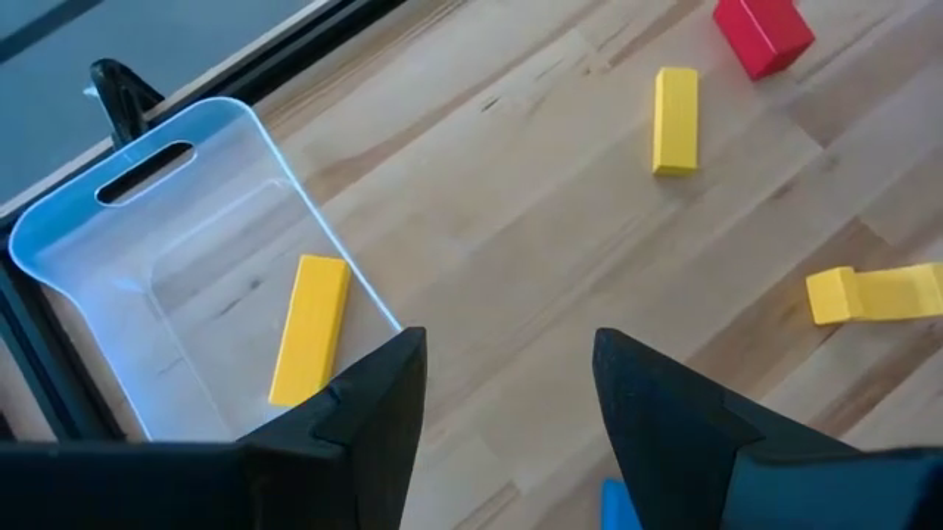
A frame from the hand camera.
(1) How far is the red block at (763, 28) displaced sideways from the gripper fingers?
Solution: Best guess: 179 mm to the right.
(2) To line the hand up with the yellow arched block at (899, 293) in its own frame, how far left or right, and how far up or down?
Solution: In gripper coordinates, pointing the fingers straight at the yellow arched block at (899, 293) calls for a shift of 240 mm to the right and 53 mm down.
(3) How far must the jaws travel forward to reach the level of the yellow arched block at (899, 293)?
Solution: Around 162 mm to go.
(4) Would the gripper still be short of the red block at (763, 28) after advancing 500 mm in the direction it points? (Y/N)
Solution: N
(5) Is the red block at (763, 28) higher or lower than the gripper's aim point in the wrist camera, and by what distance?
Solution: Offset is 98 mm up.
